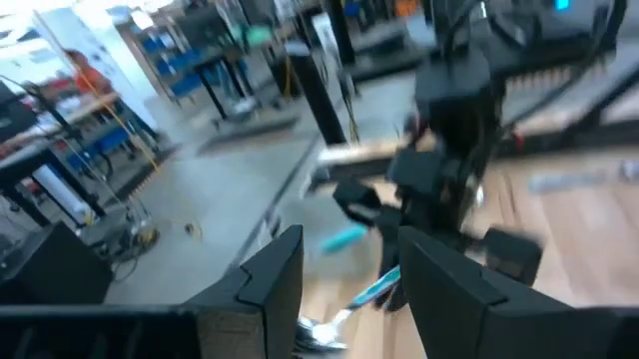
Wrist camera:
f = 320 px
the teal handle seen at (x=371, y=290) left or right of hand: Right
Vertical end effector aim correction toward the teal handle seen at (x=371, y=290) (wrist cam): Down
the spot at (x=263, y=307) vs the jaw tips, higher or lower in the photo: Lower
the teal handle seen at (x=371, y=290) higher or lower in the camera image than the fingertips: Lower
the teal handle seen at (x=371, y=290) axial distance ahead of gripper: 14 centimeters
